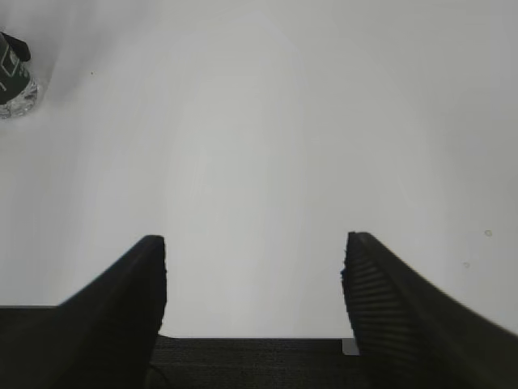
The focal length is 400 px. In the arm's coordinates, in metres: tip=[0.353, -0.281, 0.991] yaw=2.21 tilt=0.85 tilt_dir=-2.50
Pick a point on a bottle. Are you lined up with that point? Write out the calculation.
Bottle: at (19, 87)
Spot straight below the gripper: (254, 323)
Error right in the image ≈ -0.224 m
Error up in the image ≈ 0.216 m
Image right, in the arm's axes = (cos(yaw), sin(yaw)) = (cos(2.21), sin(2.21)) = (-0.597, 0.803)
Image up, in the arm's axes = (-sin(yaw), cos(yaw)) = (-0.803, -0.597)
Move = error right × image right + error up × image up = -0.224 × (-0.597, 0.803) + 0.216 × (-0.803, -0.597) = (-0.040, -0.309) m
New position = tip + move = (0.353, -0.281) + (-0.040, -0.309) = (0.313, -0.590) m
Length of the move = √((-0.040)² + (-0.309)²) = 0.312 m
Lined up (within 0.02 m)? 0.312 ≥ 0.02, so no
